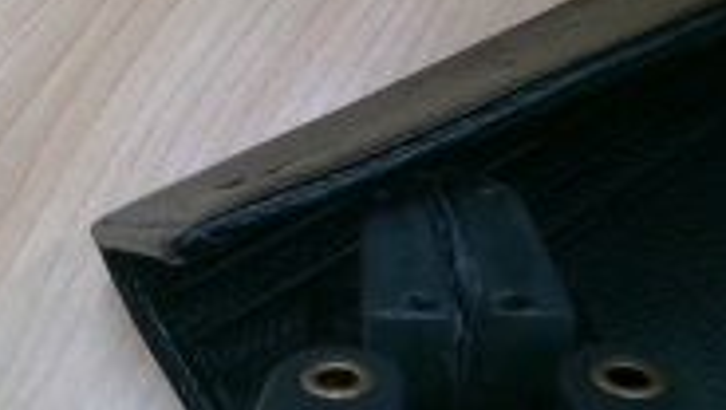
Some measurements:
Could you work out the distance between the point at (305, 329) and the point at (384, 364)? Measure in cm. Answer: Roughly 8.6 cm
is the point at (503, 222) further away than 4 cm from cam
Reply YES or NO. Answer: YES
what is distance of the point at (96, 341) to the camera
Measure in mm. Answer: Roughly 162 mm
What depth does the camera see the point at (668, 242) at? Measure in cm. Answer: Roughly 18.6 cm
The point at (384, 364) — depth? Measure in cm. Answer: Roughly 7.5 cm
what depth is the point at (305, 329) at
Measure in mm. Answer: Roughly 160 mm
